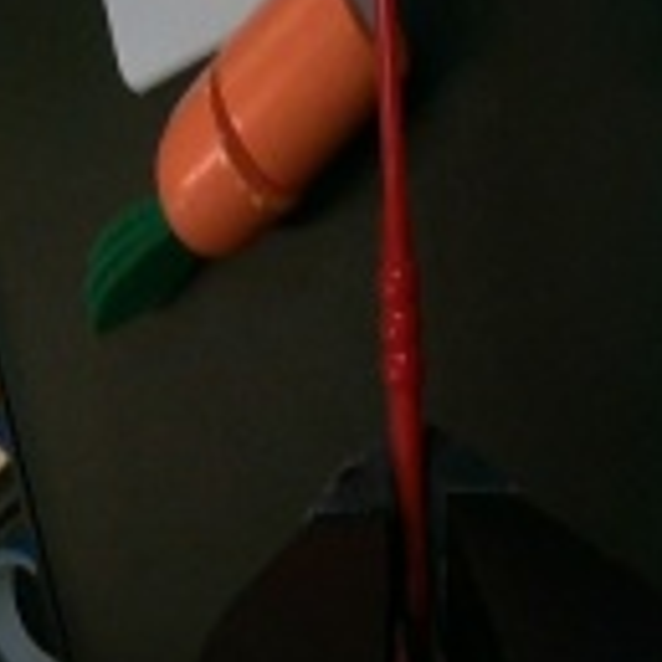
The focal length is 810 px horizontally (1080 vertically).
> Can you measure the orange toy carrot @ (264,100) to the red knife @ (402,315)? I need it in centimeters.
10.7 cm
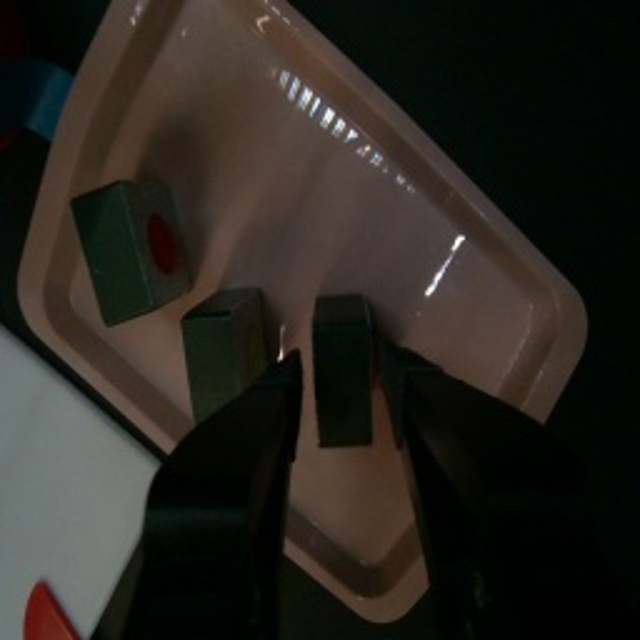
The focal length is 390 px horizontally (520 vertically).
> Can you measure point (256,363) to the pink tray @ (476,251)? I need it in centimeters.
9.9 cm
